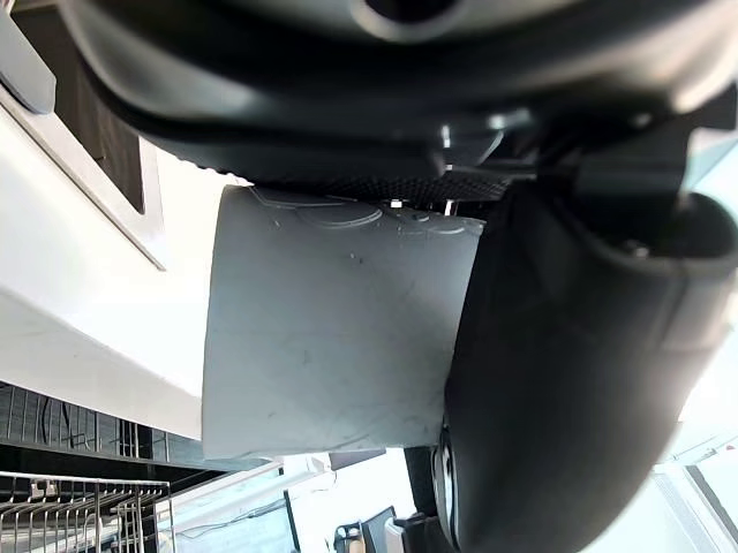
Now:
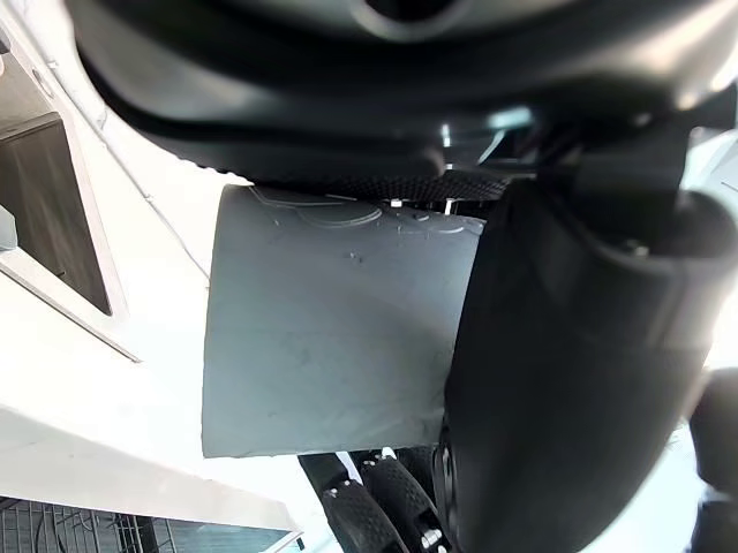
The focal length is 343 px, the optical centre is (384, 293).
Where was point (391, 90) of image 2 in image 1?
on the gripper
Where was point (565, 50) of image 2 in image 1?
on the gripper
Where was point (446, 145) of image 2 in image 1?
on the gripper
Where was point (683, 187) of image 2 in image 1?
on the gripper
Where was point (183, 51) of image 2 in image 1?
on the gripper
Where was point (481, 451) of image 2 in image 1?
on the gripper
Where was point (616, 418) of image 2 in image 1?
on the gripper
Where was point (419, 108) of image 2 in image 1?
on the gripper
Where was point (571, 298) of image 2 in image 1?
on the gripper
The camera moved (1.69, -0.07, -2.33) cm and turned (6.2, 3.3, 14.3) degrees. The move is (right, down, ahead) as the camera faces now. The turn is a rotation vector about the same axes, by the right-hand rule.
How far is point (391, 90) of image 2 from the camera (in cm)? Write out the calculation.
Match in image 1: it moves with the camera, so can't triangulate
Estimated depth ≈ 4.3 cm
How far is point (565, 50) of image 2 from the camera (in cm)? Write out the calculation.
Match in image 1: it moves with the camera, so can't triangulate
Estimated depth ≈ 3.8 cm
